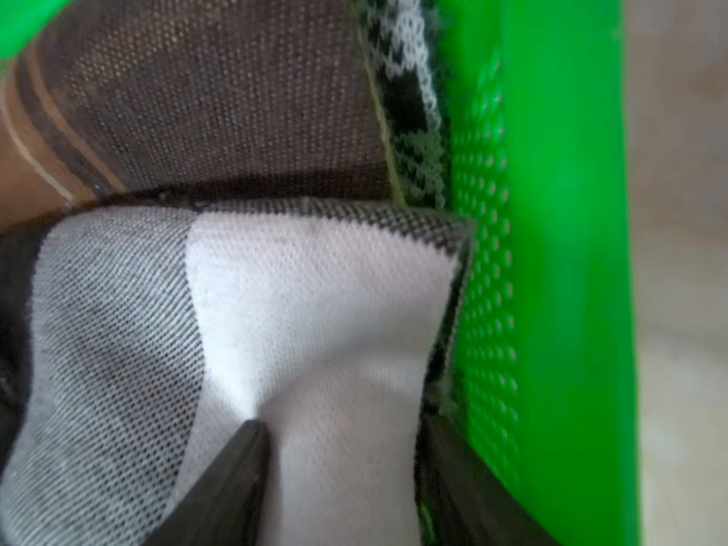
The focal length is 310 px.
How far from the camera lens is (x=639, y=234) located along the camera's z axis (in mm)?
137

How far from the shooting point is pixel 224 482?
6.6cm

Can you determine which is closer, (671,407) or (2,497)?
(2,497)

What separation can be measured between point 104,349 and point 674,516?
23.2 centimetres

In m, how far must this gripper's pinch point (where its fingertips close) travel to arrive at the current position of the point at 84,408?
0.09

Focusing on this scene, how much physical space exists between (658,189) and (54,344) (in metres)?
0.24

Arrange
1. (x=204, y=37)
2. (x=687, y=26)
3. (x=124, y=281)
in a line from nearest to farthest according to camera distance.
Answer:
(x=204, y=37) → (x=124, y=281) → (x=687, y=26)

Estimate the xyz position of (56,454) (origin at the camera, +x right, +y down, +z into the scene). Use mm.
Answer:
(-109, 60, 99)

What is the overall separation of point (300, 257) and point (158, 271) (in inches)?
1.93

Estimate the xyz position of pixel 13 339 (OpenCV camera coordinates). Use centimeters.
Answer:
(-14.0, 2.5, 11.0)

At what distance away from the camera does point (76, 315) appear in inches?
3.91

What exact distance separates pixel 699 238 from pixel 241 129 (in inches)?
6.87

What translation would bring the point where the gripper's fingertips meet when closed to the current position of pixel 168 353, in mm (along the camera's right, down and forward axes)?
(-58, -25, 2)

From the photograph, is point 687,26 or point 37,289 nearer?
point 37,289

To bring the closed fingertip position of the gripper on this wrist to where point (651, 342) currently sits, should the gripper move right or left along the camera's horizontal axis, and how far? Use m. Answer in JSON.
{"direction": "right", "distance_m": 0.126}

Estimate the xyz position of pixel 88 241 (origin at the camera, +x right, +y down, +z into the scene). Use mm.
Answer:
(-92, -10, 94)

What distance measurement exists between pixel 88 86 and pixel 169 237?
0.156 ft

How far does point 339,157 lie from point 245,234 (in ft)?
0.11

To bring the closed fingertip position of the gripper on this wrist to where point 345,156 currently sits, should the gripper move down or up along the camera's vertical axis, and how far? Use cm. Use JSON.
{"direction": "up", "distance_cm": 8.2}

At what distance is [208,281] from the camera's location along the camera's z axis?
0.09 meters

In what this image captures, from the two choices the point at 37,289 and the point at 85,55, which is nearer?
the point at 85,55

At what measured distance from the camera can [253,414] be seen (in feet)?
0.30

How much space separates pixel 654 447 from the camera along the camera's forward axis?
0.14 meters

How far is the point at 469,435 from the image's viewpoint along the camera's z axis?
12.1 centimetres

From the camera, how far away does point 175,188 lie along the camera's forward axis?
0.317ft

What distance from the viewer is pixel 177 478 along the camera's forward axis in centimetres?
9.4

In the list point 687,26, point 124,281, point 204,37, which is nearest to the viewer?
point 204,37
